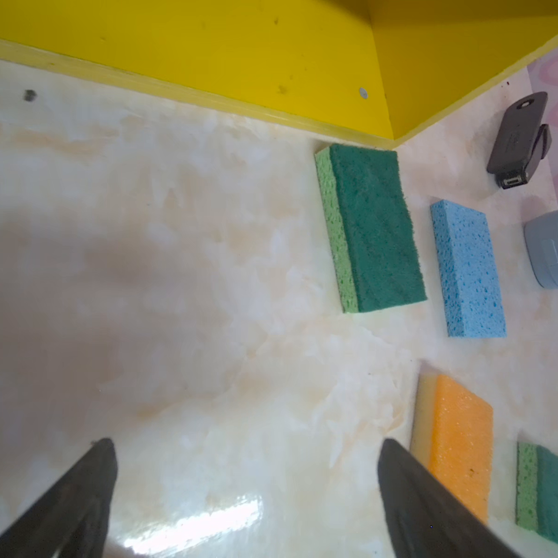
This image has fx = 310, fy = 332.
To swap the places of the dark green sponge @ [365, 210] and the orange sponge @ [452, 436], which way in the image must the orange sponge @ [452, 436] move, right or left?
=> left
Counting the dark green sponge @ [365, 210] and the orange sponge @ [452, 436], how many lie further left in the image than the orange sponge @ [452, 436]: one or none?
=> one
